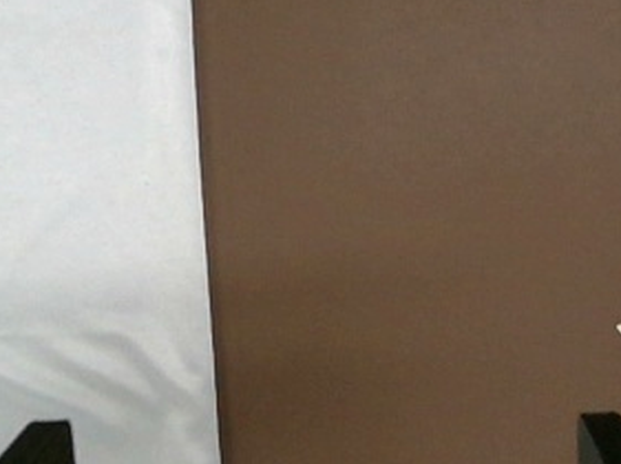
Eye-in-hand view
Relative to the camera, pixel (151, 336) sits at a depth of 65.8 cm.
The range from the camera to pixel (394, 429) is 65.0 cm.
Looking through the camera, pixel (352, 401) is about 65.0 cm away.
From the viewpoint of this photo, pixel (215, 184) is 64.4 cm away.
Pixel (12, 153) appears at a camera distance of 65.5 cm.
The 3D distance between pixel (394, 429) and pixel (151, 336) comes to 19.2 cm.
